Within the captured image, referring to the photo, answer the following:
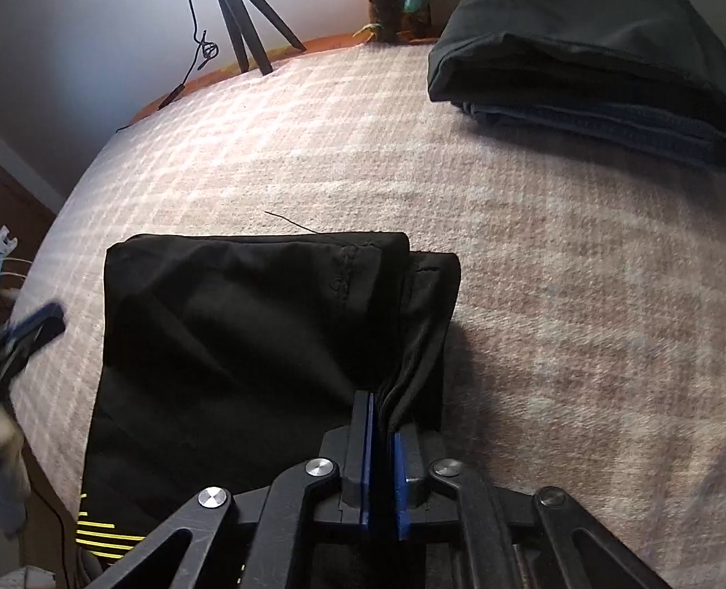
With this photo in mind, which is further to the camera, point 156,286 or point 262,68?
point 262,68

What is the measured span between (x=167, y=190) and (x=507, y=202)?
0.303 meters

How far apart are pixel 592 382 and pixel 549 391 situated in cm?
2.1

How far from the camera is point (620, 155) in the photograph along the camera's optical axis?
164 mm

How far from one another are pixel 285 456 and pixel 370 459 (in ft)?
0.174

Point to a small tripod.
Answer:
(240, 17)

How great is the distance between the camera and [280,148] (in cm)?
25.7

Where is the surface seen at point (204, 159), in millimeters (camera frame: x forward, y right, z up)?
(293, -155, 132)

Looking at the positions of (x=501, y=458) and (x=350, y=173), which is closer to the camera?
(x=501, y=458)

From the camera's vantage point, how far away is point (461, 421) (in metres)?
0.131

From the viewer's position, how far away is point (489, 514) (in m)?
0.055

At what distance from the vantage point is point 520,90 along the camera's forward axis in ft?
0.543

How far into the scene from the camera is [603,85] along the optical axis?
5.56 inches

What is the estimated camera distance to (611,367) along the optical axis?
119 mm

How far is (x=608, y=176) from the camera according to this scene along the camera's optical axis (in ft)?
0.530

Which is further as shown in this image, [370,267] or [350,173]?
[350,173]

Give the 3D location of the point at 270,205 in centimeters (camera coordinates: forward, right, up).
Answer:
(22.6, -6.3, 6.1)

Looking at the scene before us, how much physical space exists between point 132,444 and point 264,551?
135 mm
